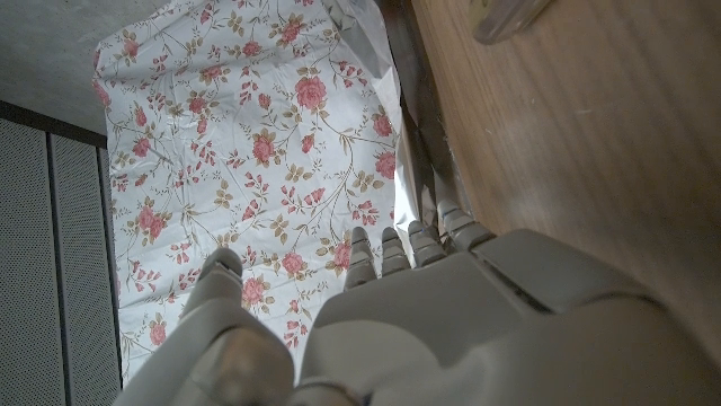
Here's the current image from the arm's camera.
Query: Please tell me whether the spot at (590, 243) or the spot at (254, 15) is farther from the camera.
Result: The spot at (254, 15)
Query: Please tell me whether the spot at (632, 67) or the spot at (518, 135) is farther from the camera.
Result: The spot at (518, 135)
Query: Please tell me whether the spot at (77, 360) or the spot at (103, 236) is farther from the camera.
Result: The spot at (103, 236)
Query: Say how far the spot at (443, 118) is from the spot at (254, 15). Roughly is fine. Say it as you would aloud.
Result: Seventy-three centimetres
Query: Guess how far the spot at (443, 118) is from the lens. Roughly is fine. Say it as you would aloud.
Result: Twenty-seven centimetres
